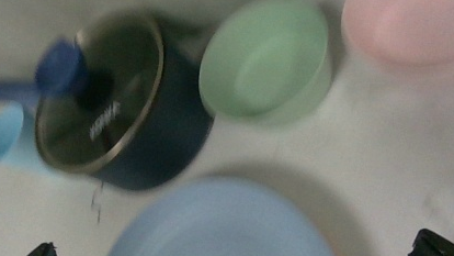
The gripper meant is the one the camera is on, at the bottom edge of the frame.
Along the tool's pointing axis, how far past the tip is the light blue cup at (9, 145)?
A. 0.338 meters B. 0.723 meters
A
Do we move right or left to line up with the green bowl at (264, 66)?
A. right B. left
A
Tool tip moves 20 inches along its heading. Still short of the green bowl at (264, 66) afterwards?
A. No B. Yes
A
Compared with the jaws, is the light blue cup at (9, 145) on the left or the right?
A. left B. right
A
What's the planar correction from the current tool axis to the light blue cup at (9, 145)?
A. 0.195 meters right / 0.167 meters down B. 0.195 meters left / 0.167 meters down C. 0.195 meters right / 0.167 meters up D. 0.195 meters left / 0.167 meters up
B
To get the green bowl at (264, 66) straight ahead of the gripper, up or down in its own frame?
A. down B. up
A
